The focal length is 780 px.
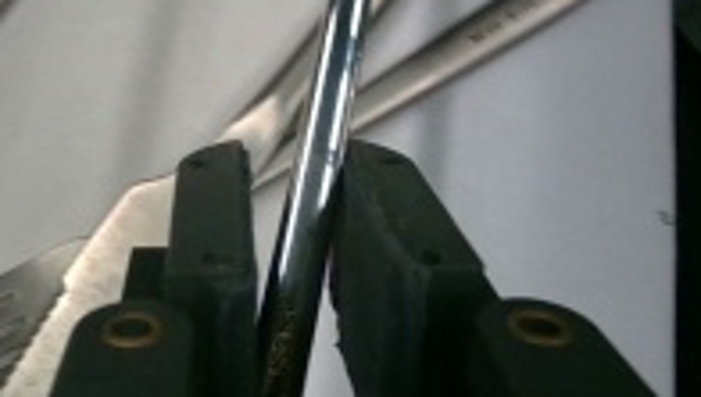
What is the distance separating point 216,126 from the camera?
7.05 inches

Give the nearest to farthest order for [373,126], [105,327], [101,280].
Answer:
[105,327] < [101,280] < [373,126]

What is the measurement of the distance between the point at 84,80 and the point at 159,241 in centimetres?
4.6

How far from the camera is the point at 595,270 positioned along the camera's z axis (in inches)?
7.09

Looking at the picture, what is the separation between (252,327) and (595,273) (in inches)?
4.66

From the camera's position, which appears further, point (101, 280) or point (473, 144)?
point (473, 144)

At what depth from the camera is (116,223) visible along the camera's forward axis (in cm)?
16.3

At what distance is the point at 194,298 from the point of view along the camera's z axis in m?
0.077

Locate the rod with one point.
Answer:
[352, 26]

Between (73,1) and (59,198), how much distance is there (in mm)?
51

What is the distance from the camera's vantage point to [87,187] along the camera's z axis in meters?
0.173

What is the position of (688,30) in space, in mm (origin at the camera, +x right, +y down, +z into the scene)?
(99, -51, 248)

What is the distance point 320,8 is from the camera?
0.189m

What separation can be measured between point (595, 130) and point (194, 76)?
3.68 inches

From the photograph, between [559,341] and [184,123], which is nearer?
[559,341]

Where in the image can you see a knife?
(84,302)

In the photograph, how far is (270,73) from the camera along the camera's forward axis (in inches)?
7.23

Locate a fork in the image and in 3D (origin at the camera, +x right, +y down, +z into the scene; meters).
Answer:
(37, 280), at (-0.069, 0.019, 0.165)

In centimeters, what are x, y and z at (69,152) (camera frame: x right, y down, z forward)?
(-6.6, -1.1, 17.4)

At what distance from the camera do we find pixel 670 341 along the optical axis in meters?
0.178
